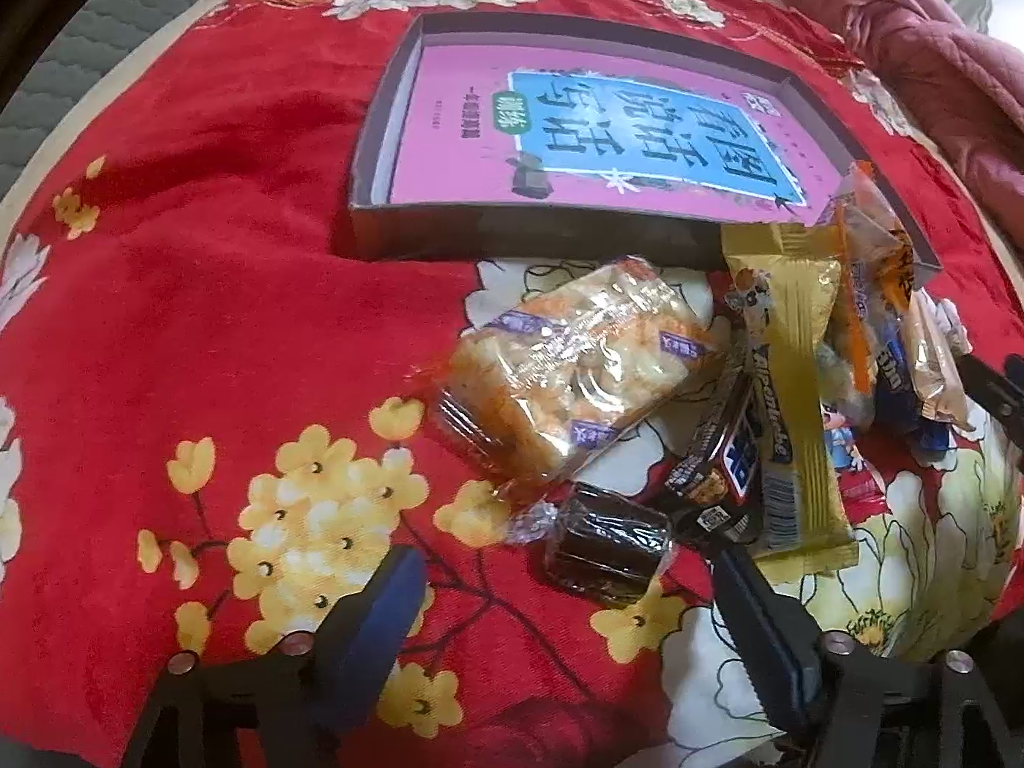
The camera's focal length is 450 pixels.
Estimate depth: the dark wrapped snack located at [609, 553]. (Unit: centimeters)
11.5 centimeters or so.
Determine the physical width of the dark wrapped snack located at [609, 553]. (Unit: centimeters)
Just about 3.2 centimeters.
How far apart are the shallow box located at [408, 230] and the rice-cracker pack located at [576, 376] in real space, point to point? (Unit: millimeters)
Roughly 78 millimeters.
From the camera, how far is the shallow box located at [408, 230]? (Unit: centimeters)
The camera is 13.5 centimeters from the shallow box located at [408, 230].
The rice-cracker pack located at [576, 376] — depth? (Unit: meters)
Its depth is about 0.125 meters.
